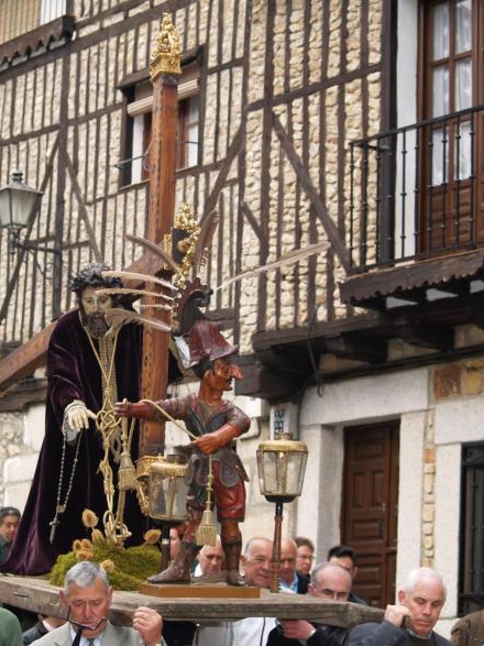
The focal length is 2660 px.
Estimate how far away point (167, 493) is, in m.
10.135
